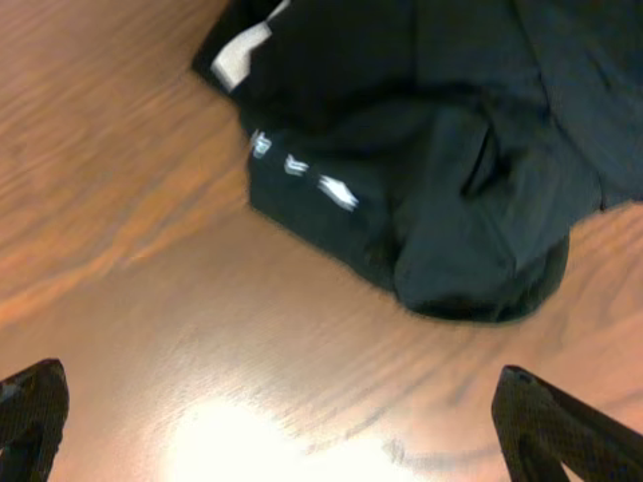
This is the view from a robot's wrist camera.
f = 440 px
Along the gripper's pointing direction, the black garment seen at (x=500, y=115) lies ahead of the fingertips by 0.124 m.
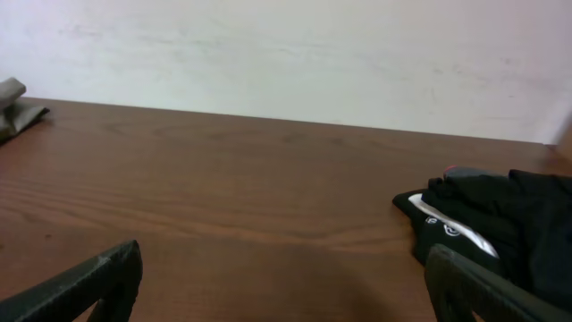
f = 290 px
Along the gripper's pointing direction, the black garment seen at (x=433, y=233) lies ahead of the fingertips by 0.182 m.
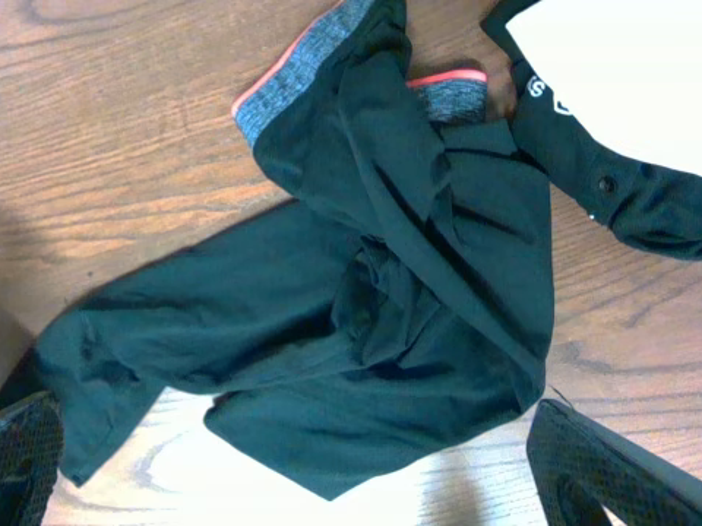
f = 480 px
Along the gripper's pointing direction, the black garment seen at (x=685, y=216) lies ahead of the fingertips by 0.240 m.
